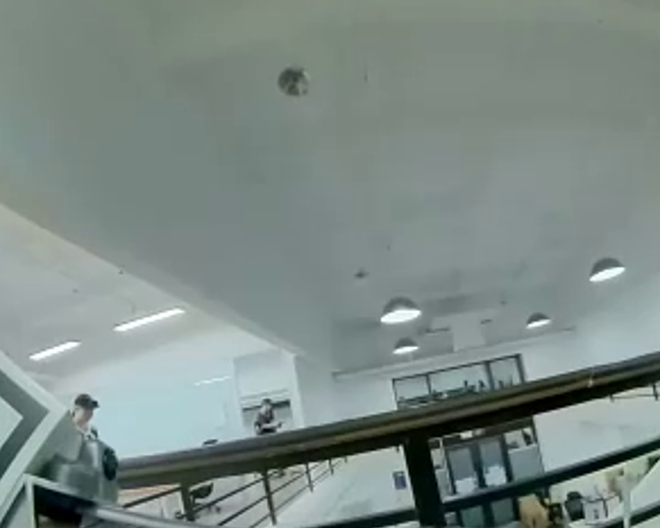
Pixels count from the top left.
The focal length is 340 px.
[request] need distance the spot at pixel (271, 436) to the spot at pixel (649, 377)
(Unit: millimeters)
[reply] ~959 millimeters
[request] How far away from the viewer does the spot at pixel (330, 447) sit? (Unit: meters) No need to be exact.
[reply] ~0.69 meters
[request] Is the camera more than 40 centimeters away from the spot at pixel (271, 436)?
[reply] Yes
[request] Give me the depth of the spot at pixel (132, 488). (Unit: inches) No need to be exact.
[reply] ~30 inches
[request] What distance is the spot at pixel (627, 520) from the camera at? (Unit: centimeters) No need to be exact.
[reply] ~44 centimeters
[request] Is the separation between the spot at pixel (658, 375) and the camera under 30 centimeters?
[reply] No
